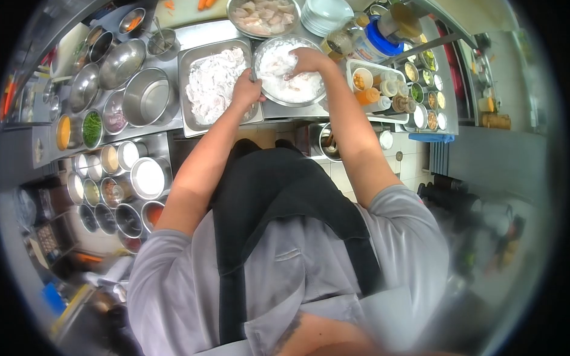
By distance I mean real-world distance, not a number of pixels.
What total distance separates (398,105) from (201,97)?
2.278 ft

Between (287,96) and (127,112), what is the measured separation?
561 mm

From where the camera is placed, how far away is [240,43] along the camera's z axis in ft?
1.740

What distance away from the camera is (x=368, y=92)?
1.737 ft

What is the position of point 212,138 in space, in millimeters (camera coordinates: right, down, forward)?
(-163, -88, 389)

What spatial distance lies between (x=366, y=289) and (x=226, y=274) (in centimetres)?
15.4

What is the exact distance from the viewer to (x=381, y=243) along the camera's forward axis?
19.7cm

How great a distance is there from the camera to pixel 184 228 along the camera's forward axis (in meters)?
0.289

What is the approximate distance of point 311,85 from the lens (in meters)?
0.590

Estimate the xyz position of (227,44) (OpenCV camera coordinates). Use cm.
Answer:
(-20.7, -48.4, 52.4)

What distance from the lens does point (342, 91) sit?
1.256ft

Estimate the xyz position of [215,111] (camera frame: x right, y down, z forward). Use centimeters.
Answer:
(-23.0, -22.0, 56.0)

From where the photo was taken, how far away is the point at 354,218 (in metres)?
0.237

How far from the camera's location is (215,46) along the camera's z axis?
513mm

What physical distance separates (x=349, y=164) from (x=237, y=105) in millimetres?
304

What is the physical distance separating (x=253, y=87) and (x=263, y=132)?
960 millimetres

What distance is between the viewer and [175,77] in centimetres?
51.5

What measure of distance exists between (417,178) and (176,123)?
2.371 metres
